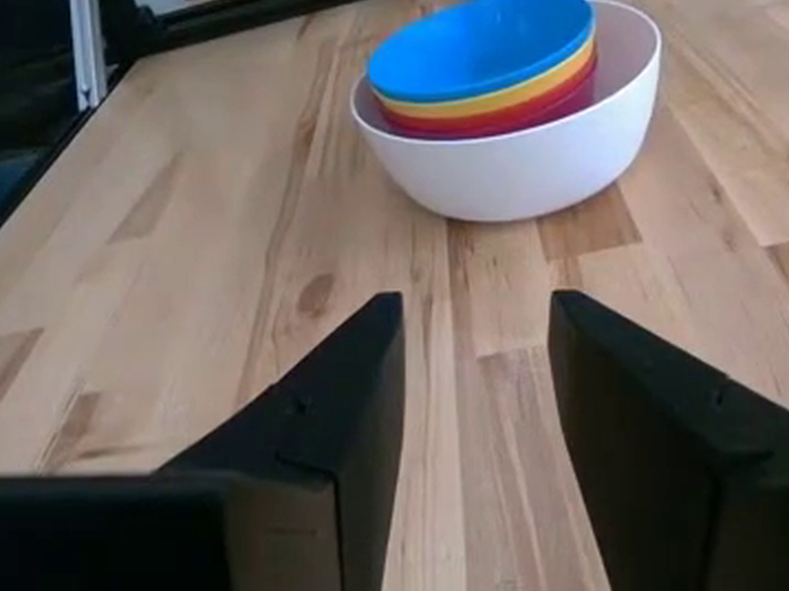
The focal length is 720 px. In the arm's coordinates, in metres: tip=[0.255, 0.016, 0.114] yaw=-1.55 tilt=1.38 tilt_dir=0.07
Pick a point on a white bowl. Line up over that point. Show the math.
White bowl: at (516, 175)
Where the gripper would land: below the image
Offset right in the image: about 0.008 m
Offset up in the image: about 0.197 m
Image right, in the arm's axes = (cos(yaw), sin(yaw)) = (cos(-1.55), sin(-1.55)) = (0.021, -1.000)
Image up, in the arm's axes = (-sin(yaw), cos(yaw)) = (1.000, 0.021)
Move = offset right * image right + offset up * image up = 0.008 * (0.021, -1.000) + 0.197 * (1.000, 0.021) = (0.197, -0.004) m
New position = tip + move = (0.255, 0.016) + (0.197, -0.004) = (0.452, 0.012) m
Distance to move = sqrt(0.197^2 + (-0.004)^2) = 0.197 m
Already lined up (within 0.02 m)? 0.197 >= 0.02, so no
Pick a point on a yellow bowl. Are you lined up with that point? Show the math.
Yellow bowl: at (541, 84)
Where the gripper would land: below the image
Offset right in the image: about 0.029 m
Offset up in the image: about 0.222 m
Image right, in the arm's axes = (cos(yaw), sin(yaw)) = (cos(-1.55), sin(-1.55)) = (0.021, -1.000)
Image up, in the arm's axes = (-sin(yaw), cos(yaw)) = (1.000, 0.021)
Move = offset right * image right + offset up * image up = 0.029 * (0.021, -1.000) + 0.222 * (1.000, 0.021) = (0.223, -0.024) m
New position = tip + move = (0.255, 0.016) + (0.223, -0.024) = (0.478, -0.008) m
Distance to move = sqrt(0.223^2 + (-0.024)^2) = 0.224 m
Lined up (within 0.02 m)? 0.224 >= 0.02, so no
